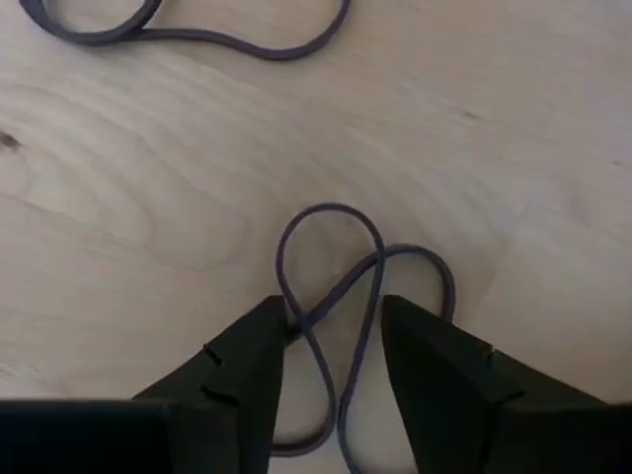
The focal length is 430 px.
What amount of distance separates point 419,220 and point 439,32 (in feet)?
0.131

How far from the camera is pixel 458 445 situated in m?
0.069

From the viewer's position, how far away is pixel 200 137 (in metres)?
0.090

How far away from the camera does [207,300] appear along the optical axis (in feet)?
0.314

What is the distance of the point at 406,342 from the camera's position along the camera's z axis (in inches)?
3.49

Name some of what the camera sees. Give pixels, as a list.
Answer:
- dark twisted band (331, 296)

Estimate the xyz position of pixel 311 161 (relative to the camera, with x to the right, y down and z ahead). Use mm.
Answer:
(-1, -16, 93)

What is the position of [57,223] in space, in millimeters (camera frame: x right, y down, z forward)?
(-57, -3, 91)

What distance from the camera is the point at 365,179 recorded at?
0.095 meters

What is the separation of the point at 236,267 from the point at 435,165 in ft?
0.162

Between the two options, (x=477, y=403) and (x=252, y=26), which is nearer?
(x=477, y=403)

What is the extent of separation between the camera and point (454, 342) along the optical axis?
7.9cm

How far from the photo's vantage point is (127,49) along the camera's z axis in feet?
0.284

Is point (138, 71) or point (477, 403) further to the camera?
point (138, 71)

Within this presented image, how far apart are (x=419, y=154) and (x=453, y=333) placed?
3.8 cm

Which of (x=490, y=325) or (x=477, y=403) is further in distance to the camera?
(x=490, y=325)

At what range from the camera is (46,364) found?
95 millimetres

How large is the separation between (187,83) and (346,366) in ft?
0.239
